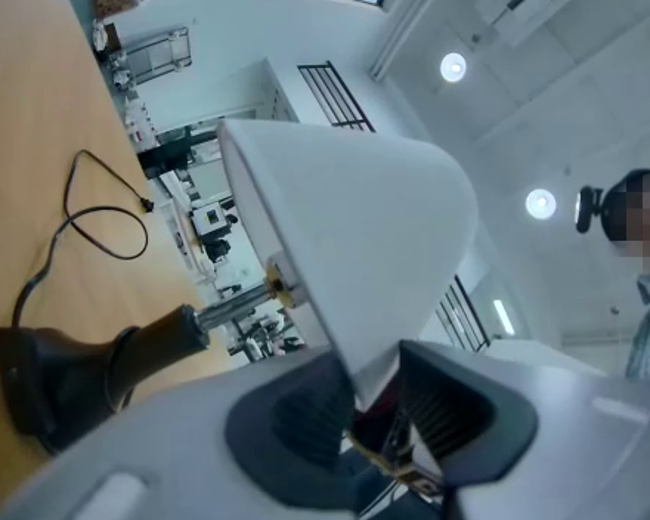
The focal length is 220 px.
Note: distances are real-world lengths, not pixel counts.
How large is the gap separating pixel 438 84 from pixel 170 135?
4978 millimetres

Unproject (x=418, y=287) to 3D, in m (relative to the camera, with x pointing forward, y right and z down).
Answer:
(0.113, 0.050, 0.016)

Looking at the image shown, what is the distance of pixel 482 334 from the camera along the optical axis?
304.5cm

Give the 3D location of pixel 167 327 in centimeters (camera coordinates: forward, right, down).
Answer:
(13.4, -10.3, 4.5)

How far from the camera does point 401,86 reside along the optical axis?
355.4 centimetres

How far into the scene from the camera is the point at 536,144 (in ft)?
7.251

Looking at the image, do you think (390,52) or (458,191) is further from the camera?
(390,52)

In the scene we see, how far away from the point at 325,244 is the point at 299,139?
0.054 metres

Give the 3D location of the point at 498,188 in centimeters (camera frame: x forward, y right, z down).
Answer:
(306.5, 305.7, -124.3)

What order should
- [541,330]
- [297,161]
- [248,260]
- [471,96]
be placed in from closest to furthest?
1. [297,161]
2. [471,96]
3. [541,330]
4. [248,260]

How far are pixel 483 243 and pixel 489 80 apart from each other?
2917 millimetres

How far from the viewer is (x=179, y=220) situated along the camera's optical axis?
236.8 cm

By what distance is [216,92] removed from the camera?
117.26 inches

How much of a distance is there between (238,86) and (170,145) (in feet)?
5.128

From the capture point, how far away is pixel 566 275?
8.435 feet

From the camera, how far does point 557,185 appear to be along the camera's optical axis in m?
2.195

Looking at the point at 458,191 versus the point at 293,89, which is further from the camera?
the point at 293,89

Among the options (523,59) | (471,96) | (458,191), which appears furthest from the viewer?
(471,96)

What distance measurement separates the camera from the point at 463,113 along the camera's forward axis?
9.584 feet

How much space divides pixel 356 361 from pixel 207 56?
4022 mm

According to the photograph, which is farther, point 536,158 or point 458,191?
point 536,158

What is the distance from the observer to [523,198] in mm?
2765

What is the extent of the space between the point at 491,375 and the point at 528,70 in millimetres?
4433
